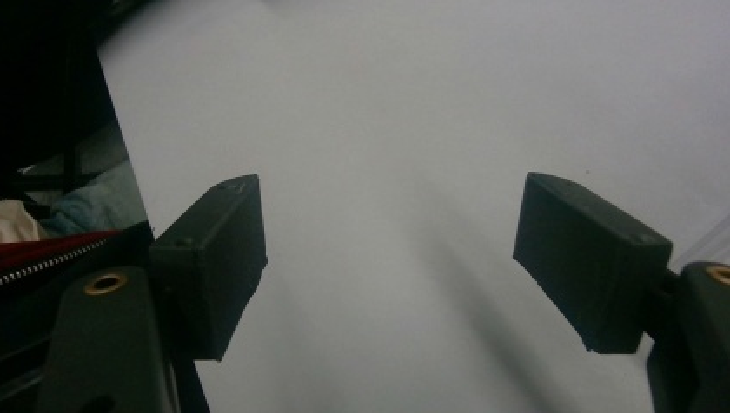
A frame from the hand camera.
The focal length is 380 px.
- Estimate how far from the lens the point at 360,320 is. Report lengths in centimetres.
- In camera coordinates, the point at 360,320 has a depth of 15.7 cm.
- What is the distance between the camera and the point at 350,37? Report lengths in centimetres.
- The camera is separated from the point at 350,37 by 24.4 cm.
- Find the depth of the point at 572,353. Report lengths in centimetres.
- The estimated depth of the point at 572,353 from the camera is 13.0 cm.
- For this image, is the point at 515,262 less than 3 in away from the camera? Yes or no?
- no
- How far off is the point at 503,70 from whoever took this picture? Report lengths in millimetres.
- The estimated depth of the point at 503,70 from the camera is 196 mm.
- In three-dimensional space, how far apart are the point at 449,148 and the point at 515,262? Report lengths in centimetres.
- The distance separating the point at 449,148 and the point at 515,262 is roughly 6.4 cm.
